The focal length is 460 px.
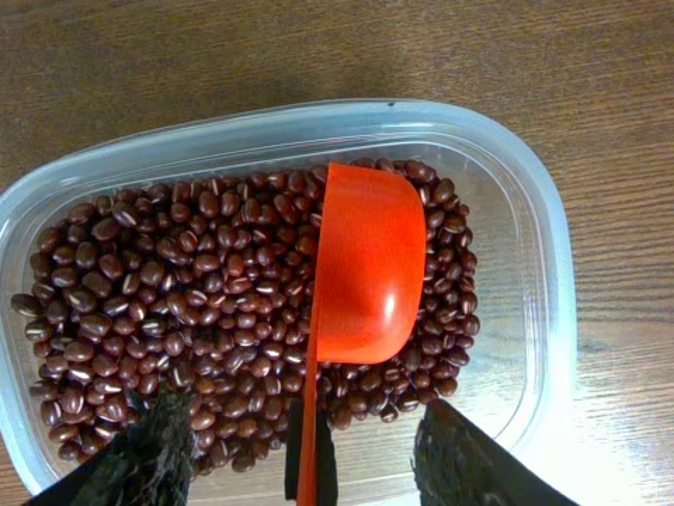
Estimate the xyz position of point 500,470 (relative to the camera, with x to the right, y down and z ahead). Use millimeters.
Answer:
(23, 30, 65)

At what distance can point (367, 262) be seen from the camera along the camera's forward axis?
12.2 cm

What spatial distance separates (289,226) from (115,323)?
2.29 inches

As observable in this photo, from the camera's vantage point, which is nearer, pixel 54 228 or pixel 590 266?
pixel 54 228

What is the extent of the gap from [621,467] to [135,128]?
263 mm

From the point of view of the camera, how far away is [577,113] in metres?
0.189

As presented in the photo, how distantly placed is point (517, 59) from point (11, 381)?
207 mm

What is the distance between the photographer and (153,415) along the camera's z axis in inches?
3.08

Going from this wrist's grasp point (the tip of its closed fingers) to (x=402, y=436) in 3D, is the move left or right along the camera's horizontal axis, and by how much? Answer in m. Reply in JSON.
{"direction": "right", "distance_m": 0.035}

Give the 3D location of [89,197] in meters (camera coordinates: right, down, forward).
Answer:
(-0.069, -0.015, 0.123)

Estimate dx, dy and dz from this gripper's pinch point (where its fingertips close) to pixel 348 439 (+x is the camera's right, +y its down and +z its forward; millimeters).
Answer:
(11, 50, 113)

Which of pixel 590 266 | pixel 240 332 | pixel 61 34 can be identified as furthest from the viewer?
pixel 590 266

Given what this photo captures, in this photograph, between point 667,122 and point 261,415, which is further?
point 667,122

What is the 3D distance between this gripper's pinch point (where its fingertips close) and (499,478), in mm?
42

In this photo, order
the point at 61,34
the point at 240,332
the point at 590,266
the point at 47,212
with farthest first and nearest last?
1. the point at 590,266
2. the point at 61,34
3. the point at 240,332
4. the point at 47,212

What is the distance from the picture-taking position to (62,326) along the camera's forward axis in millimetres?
124

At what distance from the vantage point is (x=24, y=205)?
4.45 inches

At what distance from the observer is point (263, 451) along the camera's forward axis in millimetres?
149

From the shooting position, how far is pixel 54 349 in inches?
4.96

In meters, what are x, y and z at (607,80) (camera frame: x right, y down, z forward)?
(0.108, -0.069, 0.187)

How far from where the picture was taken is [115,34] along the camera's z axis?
175 mm

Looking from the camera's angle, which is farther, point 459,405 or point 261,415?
point 459,405

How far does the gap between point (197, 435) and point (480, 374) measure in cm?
12.6

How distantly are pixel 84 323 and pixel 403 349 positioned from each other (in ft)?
0.334

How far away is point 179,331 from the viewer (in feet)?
0.442

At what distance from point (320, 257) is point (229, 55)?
105 mm

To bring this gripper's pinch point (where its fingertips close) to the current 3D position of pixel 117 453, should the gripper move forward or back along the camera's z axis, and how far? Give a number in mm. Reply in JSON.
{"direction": "back", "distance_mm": 30}
